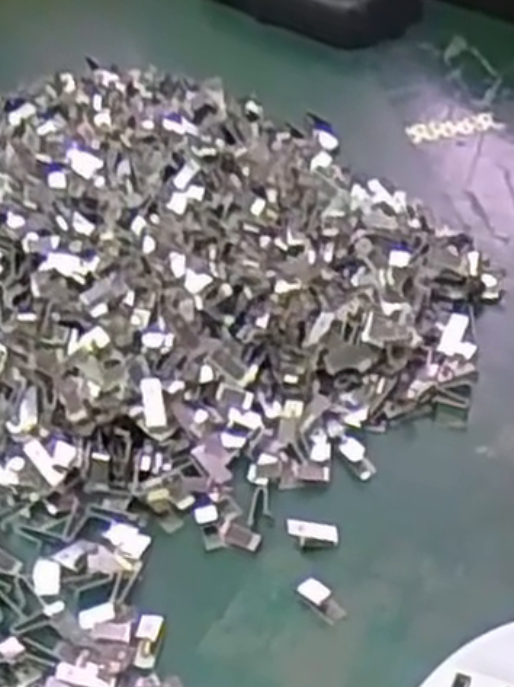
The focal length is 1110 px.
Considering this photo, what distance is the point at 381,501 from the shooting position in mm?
306

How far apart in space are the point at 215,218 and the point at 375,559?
14.4 cm

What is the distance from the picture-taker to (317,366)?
0.340 meters

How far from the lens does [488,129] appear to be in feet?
1.468

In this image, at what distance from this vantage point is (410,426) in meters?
0.328

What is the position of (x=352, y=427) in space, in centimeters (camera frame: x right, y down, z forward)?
(2.8, 2.5, 32.6)

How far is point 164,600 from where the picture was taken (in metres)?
0.286

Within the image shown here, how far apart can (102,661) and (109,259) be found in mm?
145

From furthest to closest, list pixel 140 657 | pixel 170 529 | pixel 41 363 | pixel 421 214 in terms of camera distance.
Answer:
pixel 421 214
pixel 41 363
pixel 170 529
pixel 140 657

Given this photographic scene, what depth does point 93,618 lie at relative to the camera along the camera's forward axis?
11.13 inches

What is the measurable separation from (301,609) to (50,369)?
11.3cm

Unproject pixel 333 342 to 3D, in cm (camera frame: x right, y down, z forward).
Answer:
(2.4, 0.0, 34.4)

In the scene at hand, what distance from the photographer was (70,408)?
330 millimetres

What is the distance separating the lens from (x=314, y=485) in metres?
0.311

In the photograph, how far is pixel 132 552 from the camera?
0.299 m

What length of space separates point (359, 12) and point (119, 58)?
13.1 centimetres

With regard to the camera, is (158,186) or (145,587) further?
(158,186)

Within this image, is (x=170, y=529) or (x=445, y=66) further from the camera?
(x=445, y=66)

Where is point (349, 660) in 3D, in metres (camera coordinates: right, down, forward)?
(0.022, 0.078, 0.264)

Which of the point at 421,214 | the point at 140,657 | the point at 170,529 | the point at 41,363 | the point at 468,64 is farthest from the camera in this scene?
the point at 468,64

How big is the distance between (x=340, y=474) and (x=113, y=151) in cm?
16.3

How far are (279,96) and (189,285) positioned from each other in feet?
0.600
